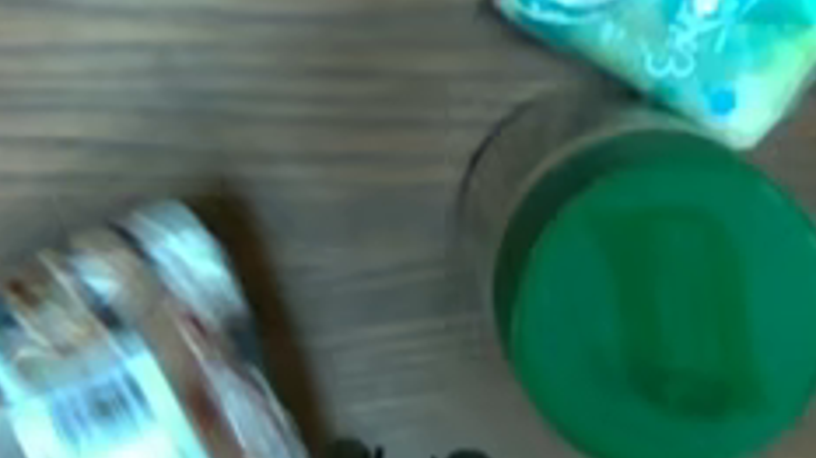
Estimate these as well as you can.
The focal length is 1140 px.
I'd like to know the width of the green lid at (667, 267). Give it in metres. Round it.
0.07
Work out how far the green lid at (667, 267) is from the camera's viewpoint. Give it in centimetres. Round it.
22
